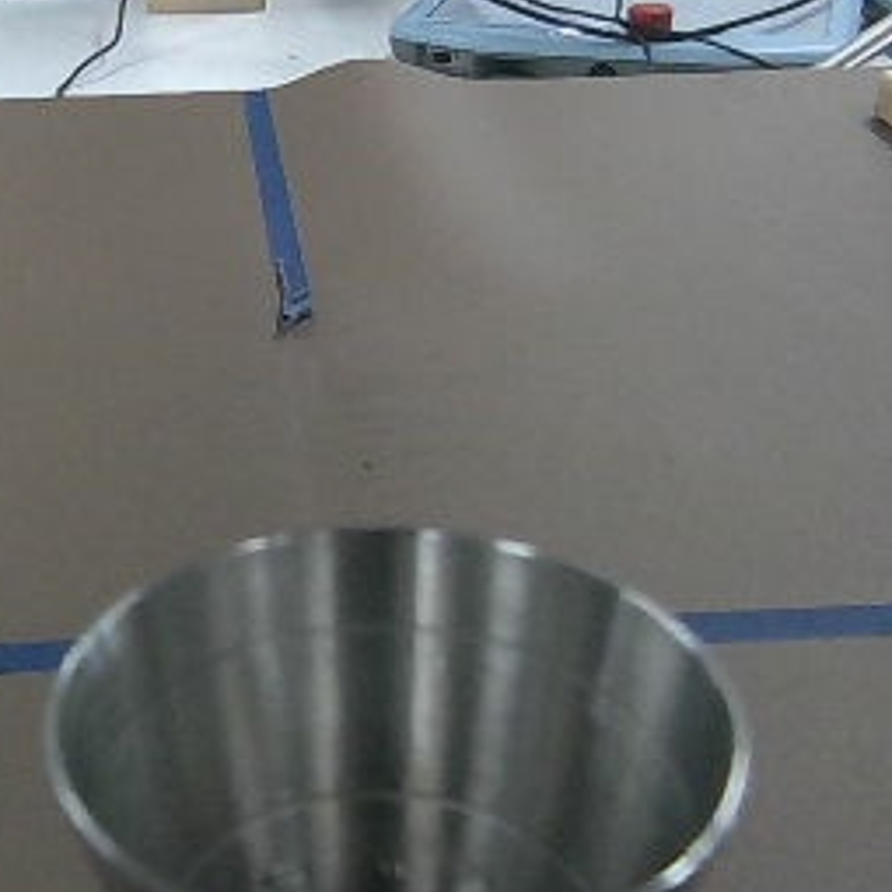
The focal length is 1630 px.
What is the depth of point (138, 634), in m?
0.14
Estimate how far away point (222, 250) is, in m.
0.52
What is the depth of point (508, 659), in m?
0.15
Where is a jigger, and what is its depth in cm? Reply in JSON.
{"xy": [393, 785], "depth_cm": 15.3}
